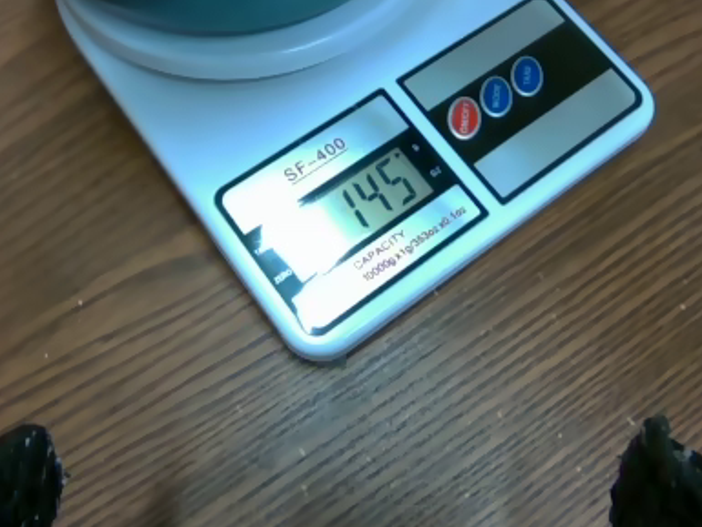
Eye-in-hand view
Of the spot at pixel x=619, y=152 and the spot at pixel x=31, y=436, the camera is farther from the spot at pixel x=619, y=152.
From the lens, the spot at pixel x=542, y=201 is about 18.7 centimeters away.
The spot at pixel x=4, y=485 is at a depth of 8.1 centimeters.
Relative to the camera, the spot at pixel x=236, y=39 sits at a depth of 18.7 centimeters.
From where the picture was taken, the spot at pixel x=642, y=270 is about 19.3 centimeters away.
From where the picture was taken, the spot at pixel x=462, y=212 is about 18.4 centimeters away.
